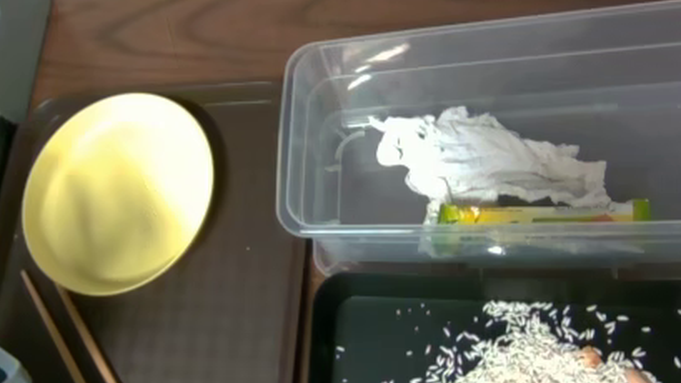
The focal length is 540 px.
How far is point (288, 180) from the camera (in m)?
0.34
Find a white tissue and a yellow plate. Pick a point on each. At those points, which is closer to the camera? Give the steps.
White tissue: pixel (468, 160), depth: about 38.0 cm
Yellow plate: pixel (117, 193), depth: about 48.5 cm
Depths: 38.0 < 48.5
Closer: white tissue
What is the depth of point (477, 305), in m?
0.38
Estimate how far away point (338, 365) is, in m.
0.39
